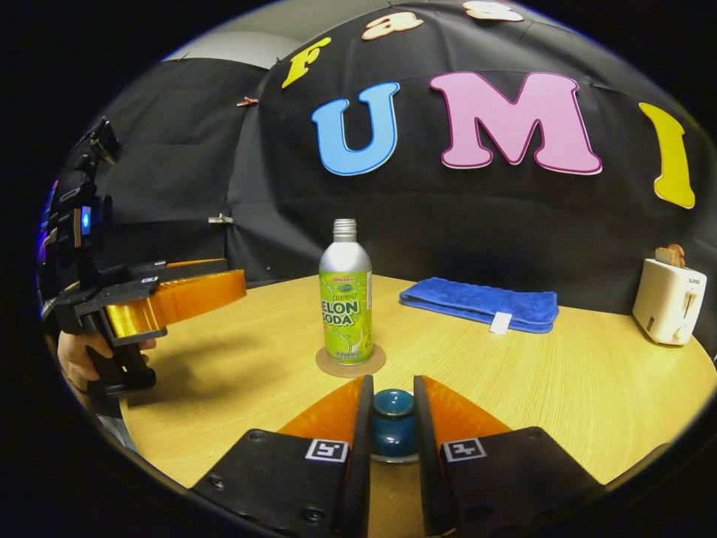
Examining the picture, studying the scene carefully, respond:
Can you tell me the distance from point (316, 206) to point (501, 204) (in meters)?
0.59

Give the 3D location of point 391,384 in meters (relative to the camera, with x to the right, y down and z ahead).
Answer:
(0.033, 0.145, 0.235)

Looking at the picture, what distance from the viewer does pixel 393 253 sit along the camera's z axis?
0.68 m

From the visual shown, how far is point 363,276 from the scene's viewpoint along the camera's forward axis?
0.855ft

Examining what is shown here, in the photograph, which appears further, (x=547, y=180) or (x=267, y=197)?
(x=267, y=197)

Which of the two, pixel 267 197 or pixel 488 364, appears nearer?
pixel 488 364

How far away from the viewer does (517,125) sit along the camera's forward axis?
338 millimetres

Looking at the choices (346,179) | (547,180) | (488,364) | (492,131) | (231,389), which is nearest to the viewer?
(231,389)

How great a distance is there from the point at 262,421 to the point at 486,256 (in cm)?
55.3

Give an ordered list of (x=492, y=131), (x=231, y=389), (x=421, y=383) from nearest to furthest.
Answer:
1. (x=421, y=383)
2. (x=231, y=389)
3. (x=492, y=131)

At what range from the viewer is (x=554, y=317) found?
317mm

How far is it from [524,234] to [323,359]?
1.577 feet

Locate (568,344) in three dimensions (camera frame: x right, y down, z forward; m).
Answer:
(0.320, 0.134, 0.245)

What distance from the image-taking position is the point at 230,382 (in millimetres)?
230

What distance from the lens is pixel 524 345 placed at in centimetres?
27.6

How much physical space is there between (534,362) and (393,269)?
1.650 feet

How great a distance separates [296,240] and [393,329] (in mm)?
639

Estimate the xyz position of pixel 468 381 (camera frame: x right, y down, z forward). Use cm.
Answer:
(12.0, 14.5, 22.2)

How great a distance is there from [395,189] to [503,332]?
1.553 ft

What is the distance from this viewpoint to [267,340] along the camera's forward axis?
348 millimetres

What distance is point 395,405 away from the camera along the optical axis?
10.4cm

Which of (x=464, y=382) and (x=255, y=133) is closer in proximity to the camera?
(x=464, y=382)

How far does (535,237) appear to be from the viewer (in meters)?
0.41
